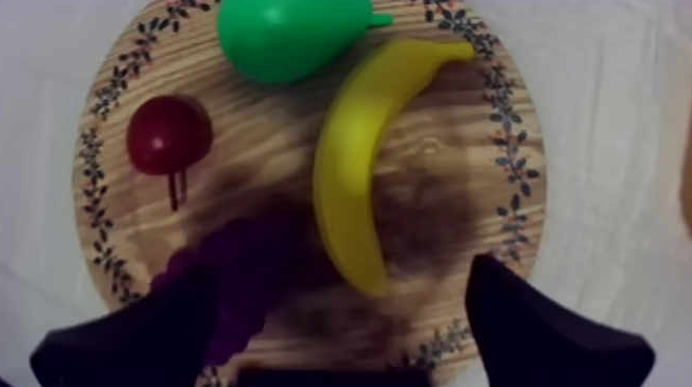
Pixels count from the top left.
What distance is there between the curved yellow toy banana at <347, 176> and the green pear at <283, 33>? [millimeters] That's roughly 75 mm.
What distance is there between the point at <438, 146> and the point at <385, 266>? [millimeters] That's roughly 76 mm.
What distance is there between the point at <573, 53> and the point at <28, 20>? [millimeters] That's roughly 407 mm.
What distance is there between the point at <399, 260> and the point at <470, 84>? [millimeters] That's roughly 110 mm.
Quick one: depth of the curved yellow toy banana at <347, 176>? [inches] 7.8 in or so.
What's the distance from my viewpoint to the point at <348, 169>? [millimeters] 198 mm or so.
